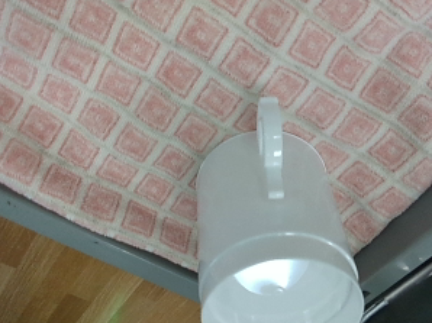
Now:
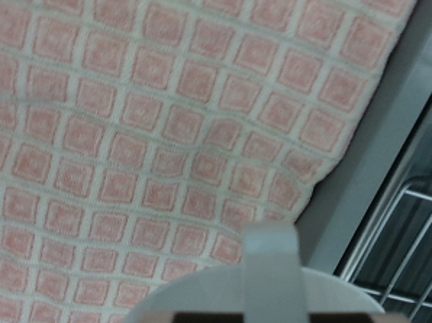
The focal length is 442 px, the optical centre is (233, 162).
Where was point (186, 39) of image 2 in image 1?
out of view
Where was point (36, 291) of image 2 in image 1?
[172, 138]
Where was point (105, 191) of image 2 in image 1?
[296, 48]
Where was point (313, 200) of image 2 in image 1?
out of view
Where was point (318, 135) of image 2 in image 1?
out of view
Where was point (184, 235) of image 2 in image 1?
[352, 123]
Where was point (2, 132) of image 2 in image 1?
out of view
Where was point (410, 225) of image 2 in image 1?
out of view
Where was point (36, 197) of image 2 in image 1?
[222, 32]
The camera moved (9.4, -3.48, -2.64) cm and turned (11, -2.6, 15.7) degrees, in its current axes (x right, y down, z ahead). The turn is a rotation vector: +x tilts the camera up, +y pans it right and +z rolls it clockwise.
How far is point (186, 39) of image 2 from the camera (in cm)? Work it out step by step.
Same point in image 1: out of view, so can't triangulate
Depth ≈ 20.4 cm
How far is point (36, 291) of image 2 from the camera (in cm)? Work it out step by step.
Same point in image 1: (172, 138)
Lens distortion: small
Corrected for the turn = (172, 138) rotated by (-11, 2.6, -15.7) degrees = (199, 237)
Shift in x = 199 - 36 = 163 px
Pixels from centre = 199 - 233 = -34 px
Depth = (focal length × move right - pixels from centre × move ahead) / shift = (442 × 9.4 - (-34) × (-2.64)) / 163 = (4154.8 - 89.76) / 163 = 4065.04 / 163 = 24.9 cm
